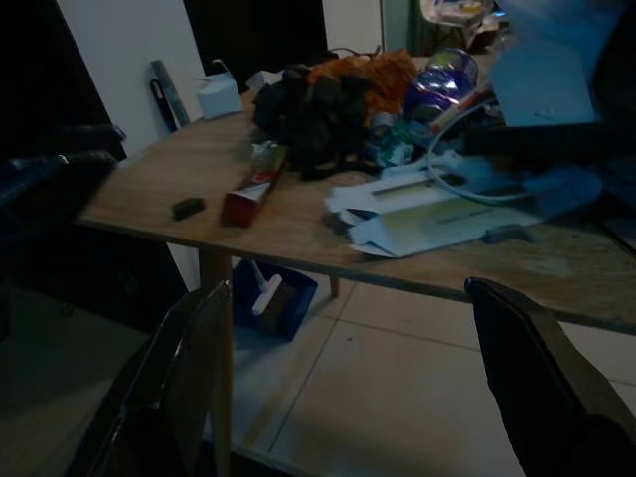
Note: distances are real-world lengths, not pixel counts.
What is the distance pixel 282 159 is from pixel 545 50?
25.0cm

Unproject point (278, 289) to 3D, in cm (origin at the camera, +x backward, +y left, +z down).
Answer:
(-125.2, 12.7, 17.1)

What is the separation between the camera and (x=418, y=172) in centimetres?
36.0

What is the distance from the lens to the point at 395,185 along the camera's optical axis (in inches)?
13.66

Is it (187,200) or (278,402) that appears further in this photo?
(278,402)

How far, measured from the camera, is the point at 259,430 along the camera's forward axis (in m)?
0.979

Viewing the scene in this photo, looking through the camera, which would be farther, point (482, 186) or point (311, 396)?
point (311, 396)

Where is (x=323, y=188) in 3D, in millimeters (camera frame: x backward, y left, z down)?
(-402, -4, -46)

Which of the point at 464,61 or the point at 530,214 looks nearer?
the point at 530,214

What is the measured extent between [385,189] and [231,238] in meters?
0.139

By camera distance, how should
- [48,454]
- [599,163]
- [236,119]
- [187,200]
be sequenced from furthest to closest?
[48,454], [236,119], [187,200], [599,163]

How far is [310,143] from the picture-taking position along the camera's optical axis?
42.3cm

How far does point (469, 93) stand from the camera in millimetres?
421

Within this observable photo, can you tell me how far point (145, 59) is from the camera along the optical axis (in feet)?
3.098

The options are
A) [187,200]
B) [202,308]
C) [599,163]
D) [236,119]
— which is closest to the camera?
[202,308]

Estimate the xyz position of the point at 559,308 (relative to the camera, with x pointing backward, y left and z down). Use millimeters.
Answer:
(-233, -139, 43)

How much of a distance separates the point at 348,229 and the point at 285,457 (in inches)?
30.73

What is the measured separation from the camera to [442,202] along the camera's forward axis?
32.0 centimetres

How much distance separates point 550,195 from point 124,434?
12.63 inches

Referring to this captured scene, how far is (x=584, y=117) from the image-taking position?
0.307 metres

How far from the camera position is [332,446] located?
36.13 inches

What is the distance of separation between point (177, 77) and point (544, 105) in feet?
3.102

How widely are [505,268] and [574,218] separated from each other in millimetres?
81
